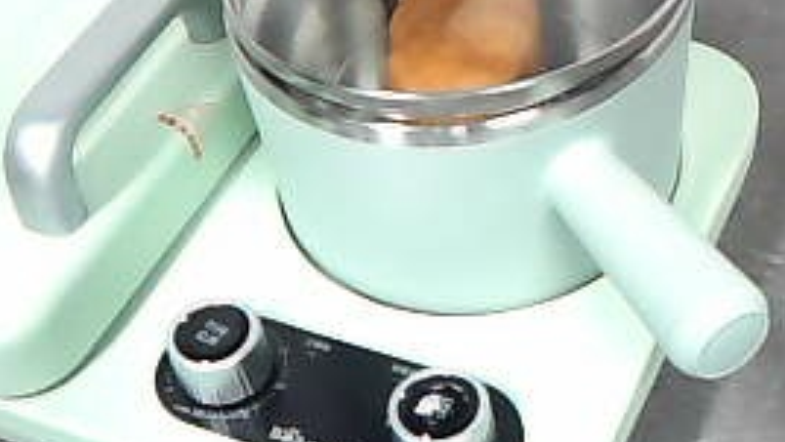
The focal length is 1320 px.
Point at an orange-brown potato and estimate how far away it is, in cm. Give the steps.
Position in the image: (467, 16)
Edges: (391, 20), (540, 20)
Size in pixels = 540 - 391 = 149 px
True size ~ 5.0 cm
Distance = focal length * true size / size in pixels = 1320 * 5.0 / 149 = 44.3 cm
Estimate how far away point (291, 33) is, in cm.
46.7
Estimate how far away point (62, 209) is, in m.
0.455
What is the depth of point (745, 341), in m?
0.374
